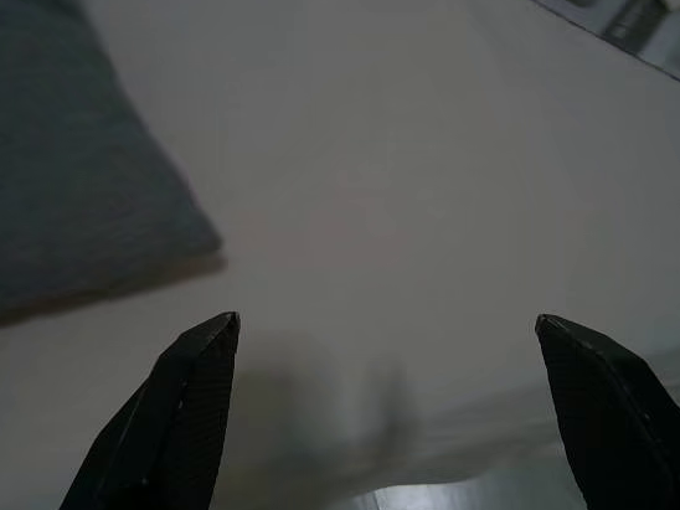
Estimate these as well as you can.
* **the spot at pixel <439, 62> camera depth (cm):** 37.5
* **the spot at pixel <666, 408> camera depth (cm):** 7.4
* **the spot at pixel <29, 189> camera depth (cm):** 22.2
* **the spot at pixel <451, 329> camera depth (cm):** 27.2
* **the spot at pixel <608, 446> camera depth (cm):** 7.9
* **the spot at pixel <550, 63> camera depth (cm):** 37.9
